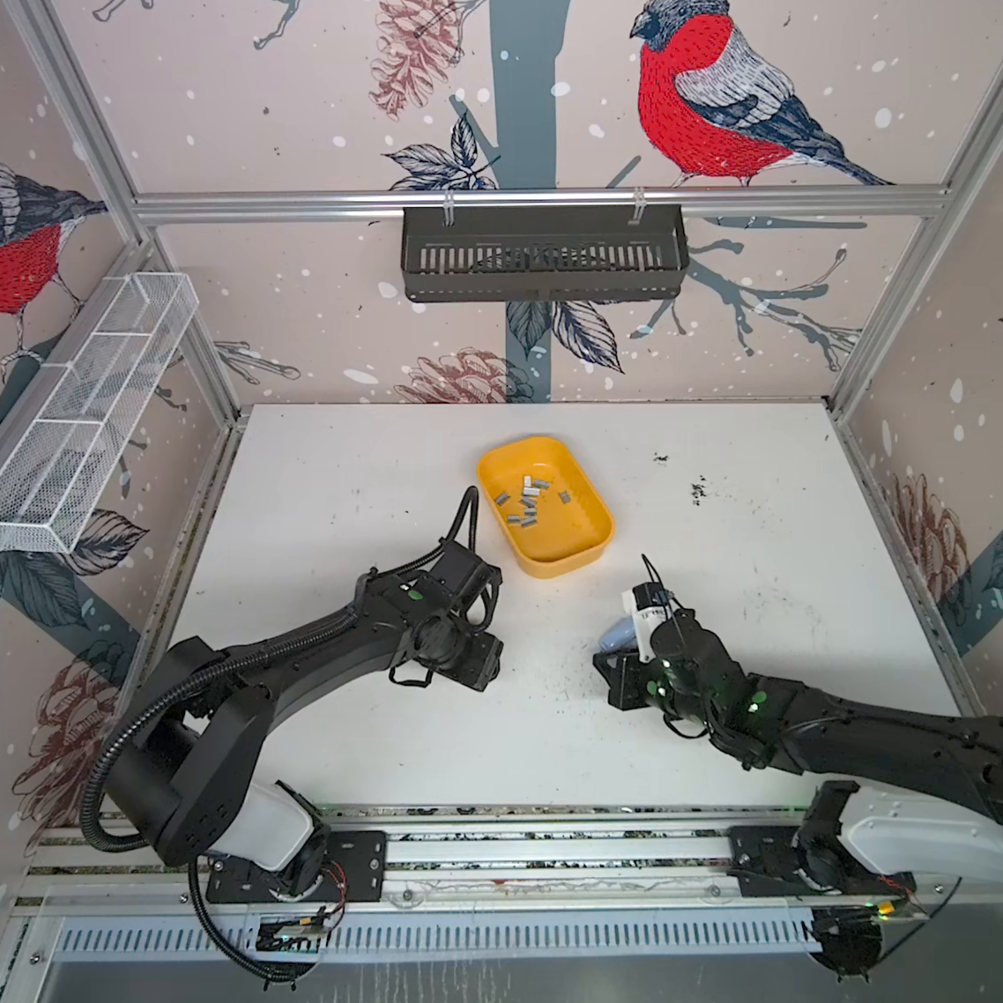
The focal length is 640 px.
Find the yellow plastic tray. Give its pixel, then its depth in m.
(549, 516), 1.076 m
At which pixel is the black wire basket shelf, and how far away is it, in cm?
(473, 258), 108.0 cm
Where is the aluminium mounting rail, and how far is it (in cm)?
(546, 862), 76.4 cm
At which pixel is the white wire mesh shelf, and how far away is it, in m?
(38, 494), 0.716 m
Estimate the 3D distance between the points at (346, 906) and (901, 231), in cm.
120.4
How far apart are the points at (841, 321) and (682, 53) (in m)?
0.55
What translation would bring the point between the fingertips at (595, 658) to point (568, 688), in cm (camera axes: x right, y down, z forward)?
-3.3, 5.2, 3.3
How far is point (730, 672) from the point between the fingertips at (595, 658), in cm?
22.8
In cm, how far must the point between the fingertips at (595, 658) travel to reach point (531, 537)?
24.3
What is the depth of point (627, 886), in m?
0.74
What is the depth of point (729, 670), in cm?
66.2
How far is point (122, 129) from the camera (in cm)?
89.8
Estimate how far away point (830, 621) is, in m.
0.95
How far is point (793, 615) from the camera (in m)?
0.96
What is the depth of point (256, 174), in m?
0.93
